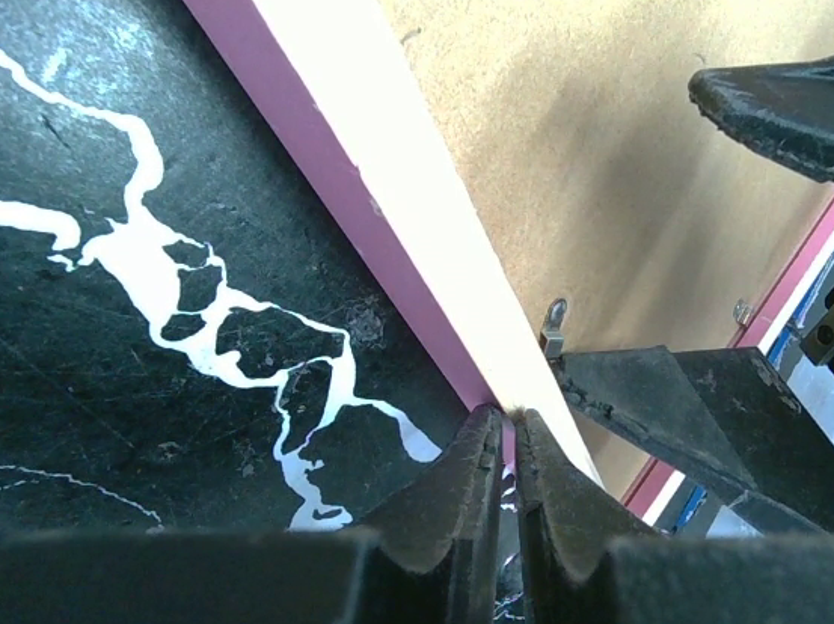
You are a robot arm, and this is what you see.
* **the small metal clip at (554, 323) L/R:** Right
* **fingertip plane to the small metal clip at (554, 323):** 1.0 in
